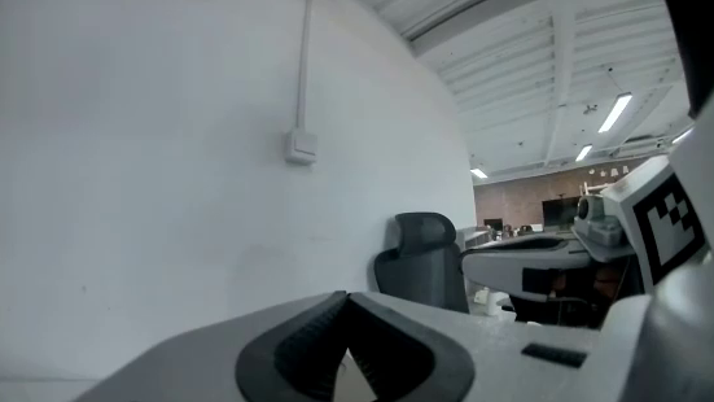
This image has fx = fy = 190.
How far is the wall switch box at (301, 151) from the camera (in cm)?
53.6
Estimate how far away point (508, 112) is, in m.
2.433
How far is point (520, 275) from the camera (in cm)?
10.9
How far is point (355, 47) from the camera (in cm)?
83.8
